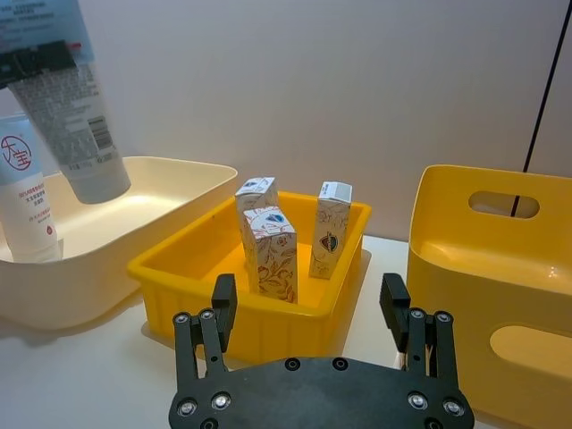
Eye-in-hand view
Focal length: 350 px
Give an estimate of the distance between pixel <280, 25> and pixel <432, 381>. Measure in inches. Roughly 18.8 inches.
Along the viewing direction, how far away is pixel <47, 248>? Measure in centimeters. 42.0 centimeters or so.
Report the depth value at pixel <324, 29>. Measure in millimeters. It's about 454 millimeters away.
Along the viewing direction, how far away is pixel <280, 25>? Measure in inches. Somewhere near 18.6 inches.
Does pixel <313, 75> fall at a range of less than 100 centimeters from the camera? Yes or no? yes
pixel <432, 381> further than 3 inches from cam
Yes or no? yes
